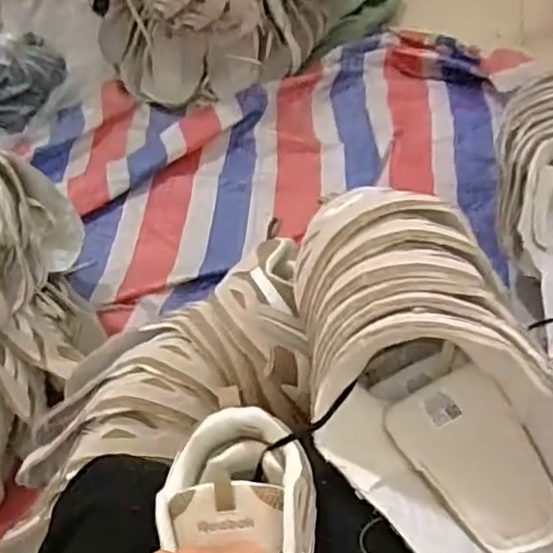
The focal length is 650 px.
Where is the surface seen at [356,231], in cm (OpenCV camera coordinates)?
(6.5, -3.4, 55.4)

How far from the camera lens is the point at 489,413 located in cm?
48.0

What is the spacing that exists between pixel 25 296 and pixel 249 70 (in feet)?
2.43

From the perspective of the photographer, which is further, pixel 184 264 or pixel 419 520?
pixel 184 264

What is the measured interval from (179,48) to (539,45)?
0.75m

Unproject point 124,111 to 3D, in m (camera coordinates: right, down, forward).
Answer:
(-0.306, -0.321, 1.325)

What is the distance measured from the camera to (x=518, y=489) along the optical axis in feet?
1.51

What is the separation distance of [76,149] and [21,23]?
0.34 m

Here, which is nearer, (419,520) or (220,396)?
(419,520)

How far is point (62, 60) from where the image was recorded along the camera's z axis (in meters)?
1.39

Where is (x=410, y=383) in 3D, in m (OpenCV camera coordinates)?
(0.106, 0.087, 0.528)

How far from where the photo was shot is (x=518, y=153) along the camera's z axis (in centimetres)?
97.0

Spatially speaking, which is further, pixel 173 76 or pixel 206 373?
pixel 173 76

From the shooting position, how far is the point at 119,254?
107.1 cm

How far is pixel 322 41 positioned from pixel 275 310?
945 mm

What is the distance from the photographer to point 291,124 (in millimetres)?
1270

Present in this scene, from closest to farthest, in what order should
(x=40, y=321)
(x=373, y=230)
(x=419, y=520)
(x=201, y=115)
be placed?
(x=419, y=520) → (x=373, y=230) → (x=40, y=321) → (x=201, y=115)

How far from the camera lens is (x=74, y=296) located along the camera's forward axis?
92.0cm

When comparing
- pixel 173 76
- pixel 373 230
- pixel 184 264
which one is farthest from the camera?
pixel 173 76

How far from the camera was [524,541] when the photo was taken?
44.2cm

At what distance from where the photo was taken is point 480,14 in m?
1.54

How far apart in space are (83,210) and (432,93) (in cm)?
70.7

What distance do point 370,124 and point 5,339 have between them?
0.80m
